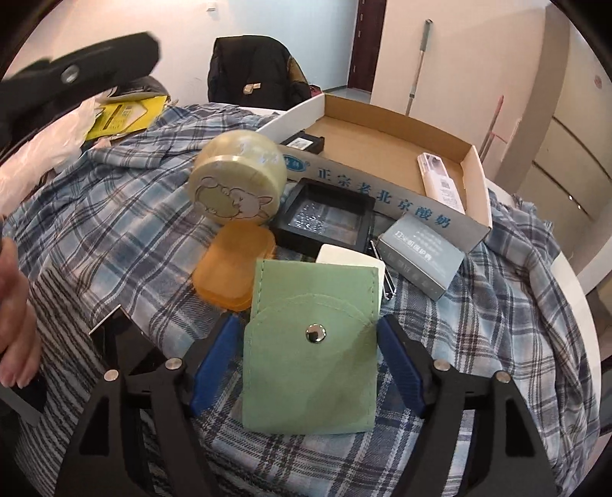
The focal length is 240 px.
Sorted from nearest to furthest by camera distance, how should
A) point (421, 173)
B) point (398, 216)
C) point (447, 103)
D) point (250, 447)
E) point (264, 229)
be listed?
point (250, 447)
point (264, 229)
point (398, 216)
point (421, 173)
point (447, 103)

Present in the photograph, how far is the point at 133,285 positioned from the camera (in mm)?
145

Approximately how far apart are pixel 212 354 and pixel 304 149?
218mm

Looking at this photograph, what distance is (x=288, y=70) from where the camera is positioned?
3.391 feet

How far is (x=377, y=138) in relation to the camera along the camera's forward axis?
295 mm

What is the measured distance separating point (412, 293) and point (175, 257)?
0.182m

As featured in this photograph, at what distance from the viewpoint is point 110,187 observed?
21.9cm

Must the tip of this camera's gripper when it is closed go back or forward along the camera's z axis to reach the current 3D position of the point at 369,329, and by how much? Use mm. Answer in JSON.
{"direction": "back", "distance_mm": 18}

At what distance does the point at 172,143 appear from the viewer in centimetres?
26.7

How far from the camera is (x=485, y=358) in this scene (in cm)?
11.9

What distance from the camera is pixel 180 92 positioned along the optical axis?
4.197ft

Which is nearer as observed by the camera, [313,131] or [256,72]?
[313,131]

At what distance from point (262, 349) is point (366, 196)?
0.151 metres

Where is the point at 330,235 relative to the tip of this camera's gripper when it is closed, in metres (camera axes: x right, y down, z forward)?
(0.019, -0.053, 0.059)

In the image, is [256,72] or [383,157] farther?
[256,72]

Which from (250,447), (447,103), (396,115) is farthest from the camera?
(447,103)

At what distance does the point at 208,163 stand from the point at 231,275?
74 mm

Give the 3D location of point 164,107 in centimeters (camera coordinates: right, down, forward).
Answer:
(-32.7, -34.4, 39.1)

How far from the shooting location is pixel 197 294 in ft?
0.474

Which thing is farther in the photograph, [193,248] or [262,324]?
[193,248]

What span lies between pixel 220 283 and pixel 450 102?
1535mm

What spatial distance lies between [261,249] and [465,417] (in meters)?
0.184

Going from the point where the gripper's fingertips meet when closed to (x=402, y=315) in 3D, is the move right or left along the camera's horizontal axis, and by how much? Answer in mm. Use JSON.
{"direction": "right", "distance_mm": 65}

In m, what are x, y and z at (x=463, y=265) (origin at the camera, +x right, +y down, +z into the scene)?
(0.139, 0.009, 0.173)

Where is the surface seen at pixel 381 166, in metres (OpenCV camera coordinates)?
(0.089, -0.105, 0.252)

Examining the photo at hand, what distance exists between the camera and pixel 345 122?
0.321m

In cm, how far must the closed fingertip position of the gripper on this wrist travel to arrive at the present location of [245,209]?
8.9
